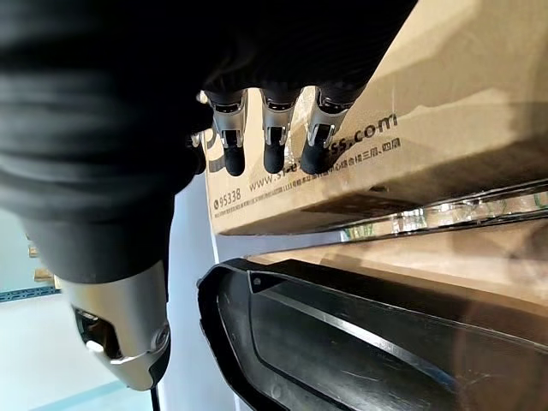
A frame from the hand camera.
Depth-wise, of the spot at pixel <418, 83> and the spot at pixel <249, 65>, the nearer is the spot at pixel <249, 65>.
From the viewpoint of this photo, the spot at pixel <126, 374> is 3 in away.
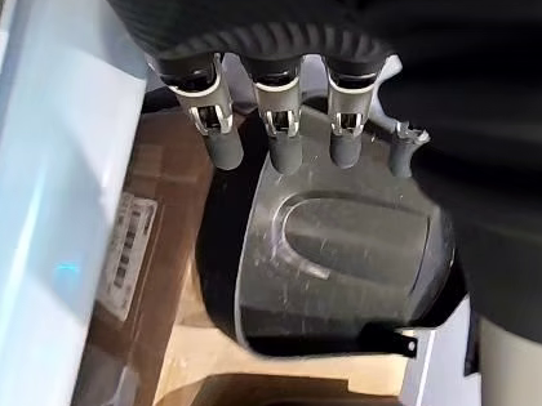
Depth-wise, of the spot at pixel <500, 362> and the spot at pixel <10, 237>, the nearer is the spot at pixel <500, 362>.
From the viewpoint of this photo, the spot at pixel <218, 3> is 3 in away.
